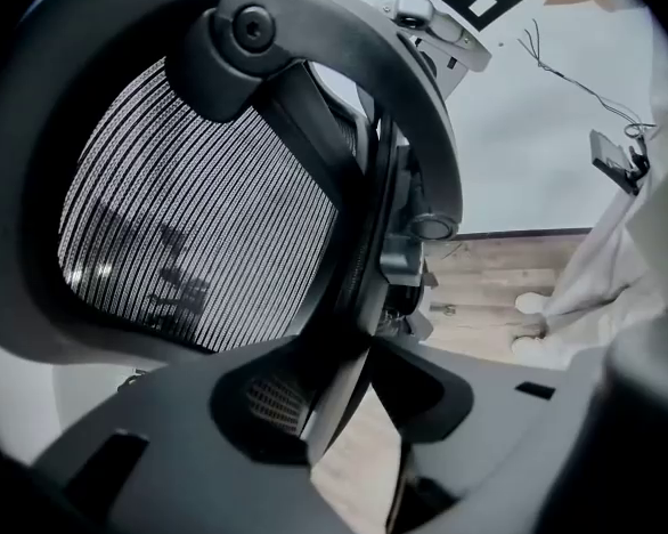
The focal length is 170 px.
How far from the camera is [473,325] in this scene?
68.8 cm

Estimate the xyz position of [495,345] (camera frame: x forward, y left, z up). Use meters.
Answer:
(0.591, -0.758, -0.386)

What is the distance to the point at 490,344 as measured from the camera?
1.991 feet

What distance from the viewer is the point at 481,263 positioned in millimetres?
749

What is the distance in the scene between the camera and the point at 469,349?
663mm

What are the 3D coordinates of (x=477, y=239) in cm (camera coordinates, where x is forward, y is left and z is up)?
(80.0, -82.0, 15.3)

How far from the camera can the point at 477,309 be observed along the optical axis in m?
0.701

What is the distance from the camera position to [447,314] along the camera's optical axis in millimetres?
789

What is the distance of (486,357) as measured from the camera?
59.7cm

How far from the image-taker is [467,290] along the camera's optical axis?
2.489 feet

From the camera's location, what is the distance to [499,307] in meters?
0.631

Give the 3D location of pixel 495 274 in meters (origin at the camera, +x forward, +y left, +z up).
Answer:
(0.689, -0.836, -0.049)
